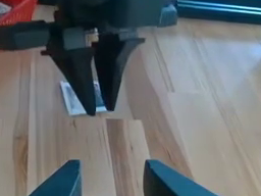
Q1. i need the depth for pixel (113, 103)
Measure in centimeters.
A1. about 34.8 cm

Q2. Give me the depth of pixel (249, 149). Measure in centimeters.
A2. about 41.3 cm

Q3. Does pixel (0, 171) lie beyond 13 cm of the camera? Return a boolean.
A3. true

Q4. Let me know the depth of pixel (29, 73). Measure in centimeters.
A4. about 40.4 cm

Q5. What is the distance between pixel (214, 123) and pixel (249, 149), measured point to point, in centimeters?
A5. about 5.0 cm

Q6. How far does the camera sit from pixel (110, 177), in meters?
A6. about 0.337 m

